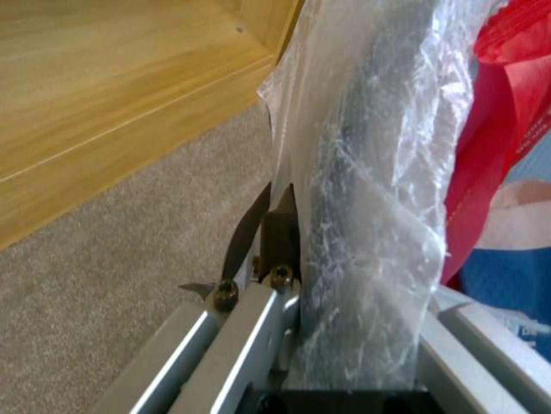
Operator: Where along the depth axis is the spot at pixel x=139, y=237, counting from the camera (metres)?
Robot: 0.408 m
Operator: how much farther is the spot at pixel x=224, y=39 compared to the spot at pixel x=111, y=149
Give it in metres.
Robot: 0.147 m
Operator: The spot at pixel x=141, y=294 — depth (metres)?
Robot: 0.377 m
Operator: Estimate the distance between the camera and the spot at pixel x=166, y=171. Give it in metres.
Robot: 0.469 m
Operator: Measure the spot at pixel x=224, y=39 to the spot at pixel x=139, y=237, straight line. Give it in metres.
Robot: 0.321 m
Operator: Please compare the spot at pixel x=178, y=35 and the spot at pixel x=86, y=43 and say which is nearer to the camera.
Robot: the spot at pixel x=86, y=43
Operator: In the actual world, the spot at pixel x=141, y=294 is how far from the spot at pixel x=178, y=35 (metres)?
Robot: 0.338 m
